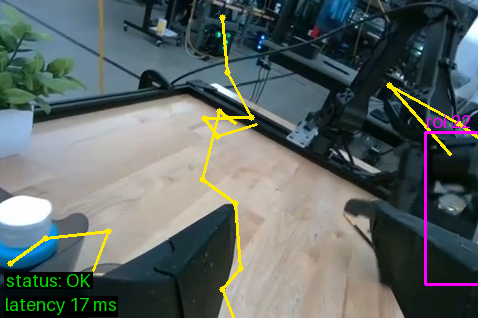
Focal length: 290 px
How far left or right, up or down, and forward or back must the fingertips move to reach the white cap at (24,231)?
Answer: 161 millimeters left, 42 millimeters down and 49 millimeters forward to reach the white cap at (24,231).
